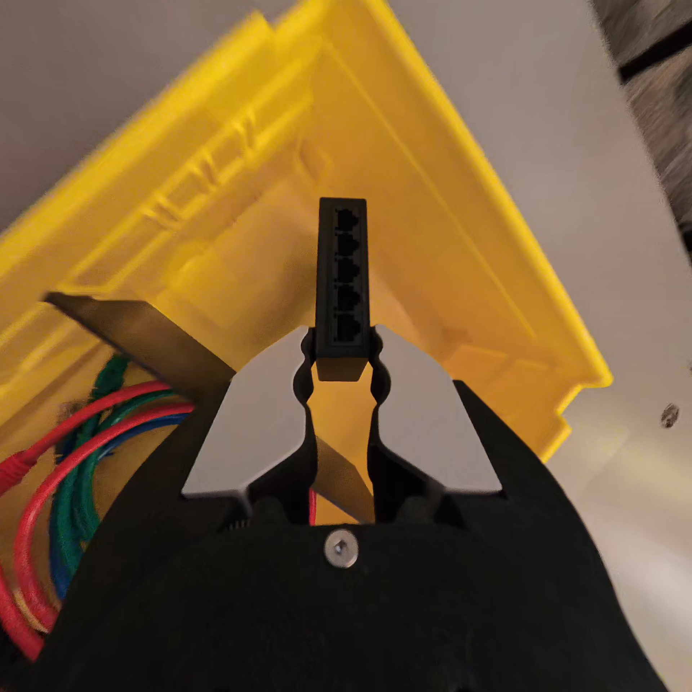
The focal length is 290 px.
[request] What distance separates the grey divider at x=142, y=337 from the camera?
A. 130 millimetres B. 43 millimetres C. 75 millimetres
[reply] A
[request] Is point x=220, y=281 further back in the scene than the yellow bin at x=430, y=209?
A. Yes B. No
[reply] A
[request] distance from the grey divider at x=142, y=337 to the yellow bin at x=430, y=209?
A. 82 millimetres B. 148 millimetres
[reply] B
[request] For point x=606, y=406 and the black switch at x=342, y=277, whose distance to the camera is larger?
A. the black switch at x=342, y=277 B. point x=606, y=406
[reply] B
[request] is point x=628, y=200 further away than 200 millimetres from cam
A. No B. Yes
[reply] B
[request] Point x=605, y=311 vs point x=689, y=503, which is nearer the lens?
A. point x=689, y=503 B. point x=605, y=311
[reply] B
